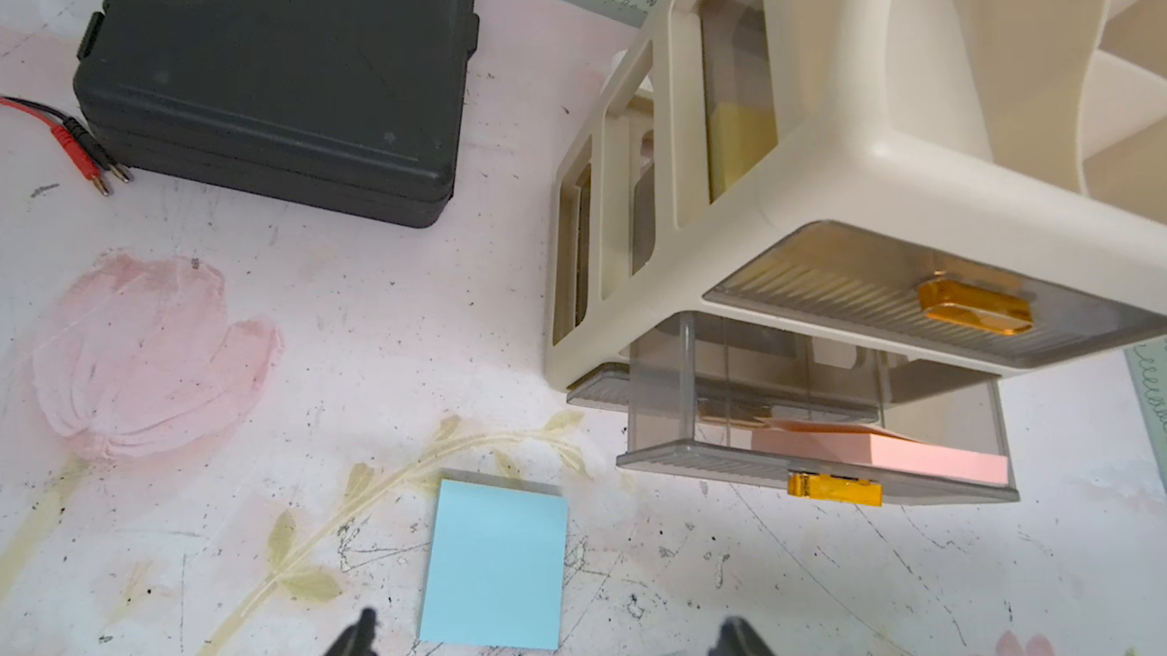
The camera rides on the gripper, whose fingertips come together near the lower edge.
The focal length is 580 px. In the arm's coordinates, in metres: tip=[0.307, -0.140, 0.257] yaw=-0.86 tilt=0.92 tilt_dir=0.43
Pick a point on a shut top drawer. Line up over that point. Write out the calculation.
Shut top drawer: pixel (847, 292)
Going straight down, the gripper lands at: (391, 610)
Gap right in the picture ≈ 0.133 m
Gap up in the picture ≈ 0.103 m
Picture right, in the arm's axes = (cos(yaw), sin(yaw)) = (cos(-0.86), sin(-0.86)) = (0.652, -0.758)
Picture up, in the arm's axes = (-sin(yaw), cos(yaw)) = (0.758, 0.652)
Move = gap right * picture right + gap up * picture up = 0.133 * (0.652, -0.758) + 0.103 * (0.758, 0.652) = (0.165, -0.034) m
New position = tip + move = (0.307, -0.140) + (0.165, -0.034) = (0.472, -0.174) m
Distance to move = sqrt(0.165^2 + (-0.034)^2) = 0.168 m
Lined up already (within 0.02 m)? 0.168 >= 0.02, so no
